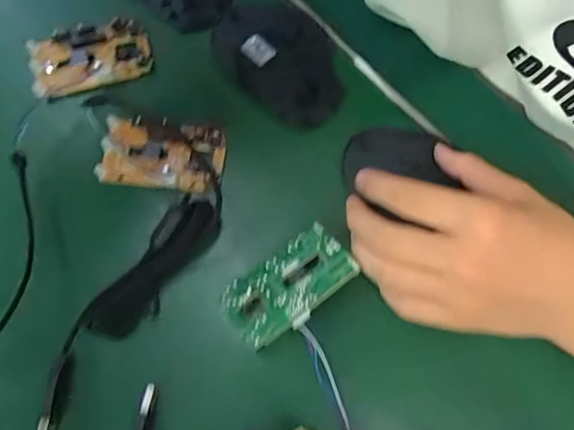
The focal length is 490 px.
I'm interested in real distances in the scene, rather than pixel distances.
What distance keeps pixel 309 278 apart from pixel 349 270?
0.079 feet

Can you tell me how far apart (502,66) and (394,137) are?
8.9 cm

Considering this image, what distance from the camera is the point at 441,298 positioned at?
266 mm

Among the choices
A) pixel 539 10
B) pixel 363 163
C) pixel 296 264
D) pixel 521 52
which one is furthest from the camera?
pixel 363 163

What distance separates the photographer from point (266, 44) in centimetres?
35.3

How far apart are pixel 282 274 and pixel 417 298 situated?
0.08 metres

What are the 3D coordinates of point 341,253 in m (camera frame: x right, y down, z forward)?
(0.033, 0.023, 0.292)

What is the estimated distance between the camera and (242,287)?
0.30m

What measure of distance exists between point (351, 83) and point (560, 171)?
0.503 ft

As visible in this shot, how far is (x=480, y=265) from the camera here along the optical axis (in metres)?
0.25

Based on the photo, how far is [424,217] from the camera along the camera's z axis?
26.4 centimetres

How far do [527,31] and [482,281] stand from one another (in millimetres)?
129

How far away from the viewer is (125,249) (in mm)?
369

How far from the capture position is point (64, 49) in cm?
36.0

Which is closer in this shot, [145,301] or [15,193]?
[145,301]

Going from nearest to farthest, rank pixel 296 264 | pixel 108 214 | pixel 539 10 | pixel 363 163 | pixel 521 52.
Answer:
1. pixel 539 10
2. pixel 521 52
3. pixel 296 264
4. pixel 363 163
5. pixel 108 214

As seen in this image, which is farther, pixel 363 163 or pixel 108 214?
pixel 108 214

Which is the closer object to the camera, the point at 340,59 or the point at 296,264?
the point at 296,264

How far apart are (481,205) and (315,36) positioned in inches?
7.20

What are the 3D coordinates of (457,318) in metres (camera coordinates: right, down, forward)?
(0.096, 0.059, 0.273)

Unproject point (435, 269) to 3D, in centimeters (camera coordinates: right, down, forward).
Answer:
(7.9, 2.9, 26.0)

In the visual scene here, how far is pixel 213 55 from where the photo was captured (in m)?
0.36

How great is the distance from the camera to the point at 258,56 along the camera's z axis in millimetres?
352
